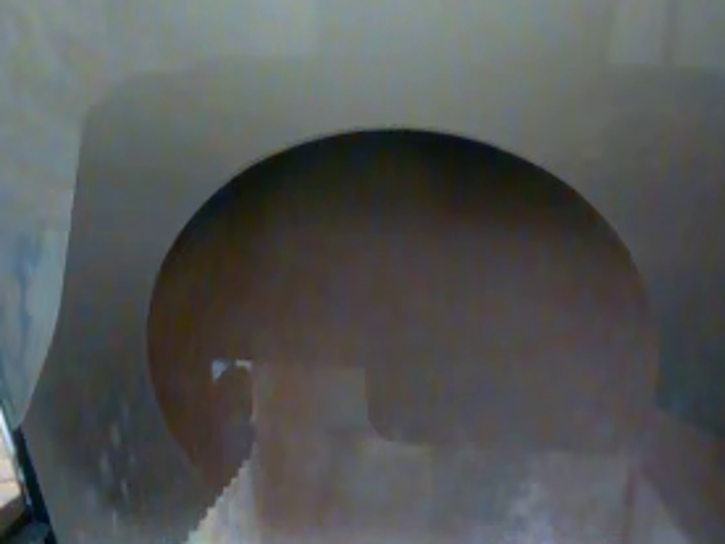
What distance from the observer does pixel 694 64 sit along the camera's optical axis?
6.6 centimetres

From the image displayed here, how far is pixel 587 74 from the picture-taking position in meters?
0.067

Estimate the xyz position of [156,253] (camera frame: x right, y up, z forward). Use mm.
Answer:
(-18, 2, 77)

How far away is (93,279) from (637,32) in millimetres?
51

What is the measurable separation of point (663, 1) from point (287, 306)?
4.1 cm

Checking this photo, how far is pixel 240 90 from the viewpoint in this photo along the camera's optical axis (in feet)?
0.229

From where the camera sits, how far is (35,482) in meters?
0.087

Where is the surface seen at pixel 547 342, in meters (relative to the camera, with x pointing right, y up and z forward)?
(0.017, -0.006, 0.078)

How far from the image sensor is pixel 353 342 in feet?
0.265

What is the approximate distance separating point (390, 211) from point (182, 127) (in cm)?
1.9

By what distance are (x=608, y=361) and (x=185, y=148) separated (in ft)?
0.138

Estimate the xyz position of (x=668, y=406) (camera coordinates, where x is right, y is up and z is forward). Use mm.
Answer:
(29, -12, 78)

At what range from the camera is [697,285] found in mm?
73

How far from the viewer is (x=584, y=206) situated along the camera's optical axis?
0.071m

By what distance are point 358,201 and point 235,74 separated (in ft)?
0.048

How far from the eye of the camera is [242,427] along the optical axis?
3.36 inches

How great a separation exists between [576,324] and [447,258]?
0.013 meters

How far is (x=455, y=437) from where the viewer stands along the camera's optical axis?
3.32 inches
